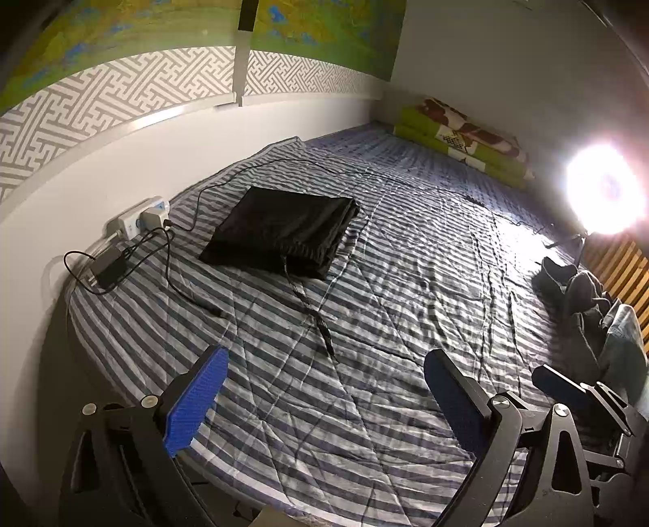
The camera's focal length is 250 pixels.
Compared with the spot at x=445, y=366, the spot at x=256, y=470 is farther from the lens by 100 mm.
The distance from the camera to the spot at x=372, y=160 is 874 mm.
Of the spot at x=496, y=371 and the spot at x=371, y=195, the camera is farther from the spot at x=371, y=195.
